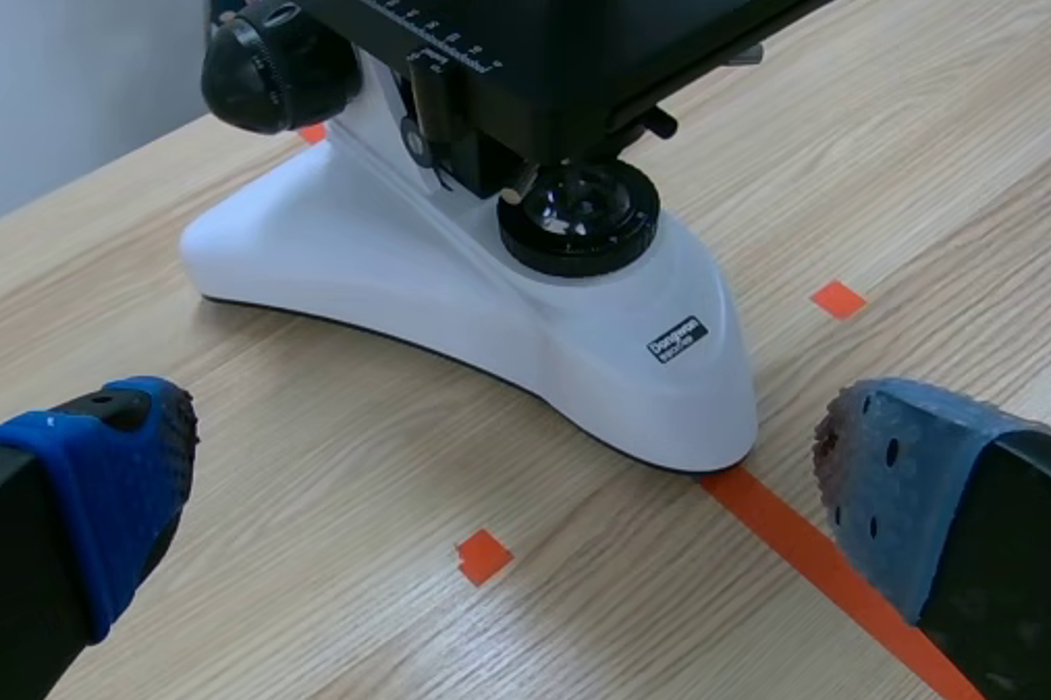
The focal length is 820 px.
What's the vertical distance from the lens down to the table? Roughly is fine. around 30 centimeters
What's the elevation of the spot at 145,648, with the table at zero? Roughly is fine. around 0 centimeters
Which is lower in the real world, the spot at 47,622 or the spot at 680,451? the spot at 680,451
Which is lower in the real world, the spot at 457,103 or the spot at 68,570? the spot at 457,103
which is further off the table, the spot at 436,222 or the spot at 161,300 the spot at 436,222
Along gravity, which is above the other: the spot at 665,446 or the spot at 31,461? the spot at 31,461
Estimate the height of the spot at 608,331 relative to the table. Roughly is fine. around 6 centimeters
